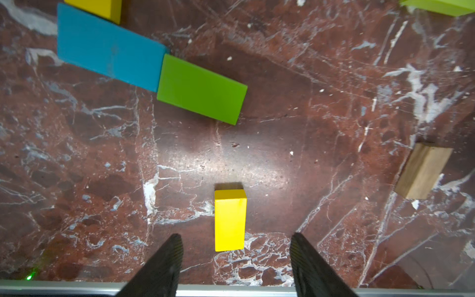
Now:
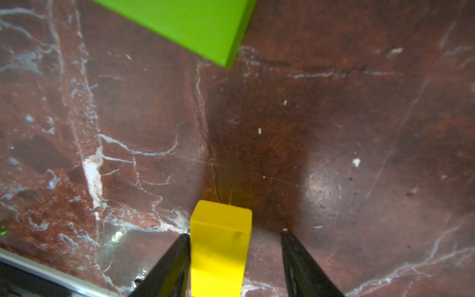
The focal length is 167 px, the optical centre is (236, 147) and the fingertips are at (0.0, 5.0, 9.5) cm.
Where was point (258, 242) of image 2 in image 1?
[254, 206]
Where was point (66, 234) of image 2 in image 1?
[120, 244]
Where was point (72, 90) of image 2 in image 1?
[143, 143]
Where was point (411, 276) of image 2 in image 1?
[327, 202]
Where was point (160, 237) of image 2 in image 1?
[194, 222]
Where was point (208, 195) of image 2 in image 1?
[224, 186]
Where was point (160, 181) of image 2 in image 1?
[195, 185]
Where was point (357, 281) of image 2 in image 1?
[305, 214]
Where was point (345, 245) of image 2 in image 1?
[296, 195]
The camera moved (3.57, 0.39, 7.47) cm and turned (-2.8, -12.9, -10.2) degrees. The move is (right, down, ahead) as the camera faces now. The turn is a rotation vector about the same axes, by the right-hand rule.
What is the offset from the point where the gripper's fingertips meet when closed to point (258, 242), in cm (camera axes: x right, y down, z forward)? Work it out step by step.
Match in image 1: (254, 206)
Lens distortion: small
With the camera's turn undone = (254, 206) rotated by (2.8, 12.9, 10.2) degrees = (282, 205)
Disparity in y = 205 - 242 = -37 px
Pixels from centre = 205 - 147 = 58 px
Depth = (focal length * move down - pixels from centre * move ahead) / disparity = (167 * 0.39 - 58 * 7.47) / (-37) = (65.13 - 433.26) / (-37) = -368.13 / (-37) = 9.9 cm
Right of the camera: about 1.3 cm
Down from the camera: about 5.3 cm
Offset = (right, down, depth) - fingertips = (1.3, 5.3, 9.9) - (0.0, 5.0, 9.5) = (1.3, 0.3, 0.4) cm
Is that point where the fingertips would close? yes
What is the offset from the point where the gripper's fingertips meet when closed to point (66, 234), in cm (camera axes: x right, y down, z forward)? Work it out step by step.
Match in image 1: (120, 244)
Lens distortion: small
With the camera's turn undone = (120, 244) rotated by (2.8, 12.9, 10.2) degrees = (159, 207)
Disparity in x = 159 - 66 = 93 px
Pixels from centre = 159 - 236 = -77 px
Depth = (focal length * move right - pixels from centre * move ahead) / disparity = (167 * 3.57 - (-77) * 7.47) / 93 = (596.19 - (-575.19)) / 93 = 1171.38 / 93 = 12.6 cm
Right of the camera: about -12.9 cm
Down from the camera: about 6.2 cm
Offset = (right, down, depth) - fingertips = (-12.9, 6.2, 12.6) - (0.0, 5.0, 9.5) = (-12.9, 1.2, 3.1) cm
Is that point where the fingertips would close? no
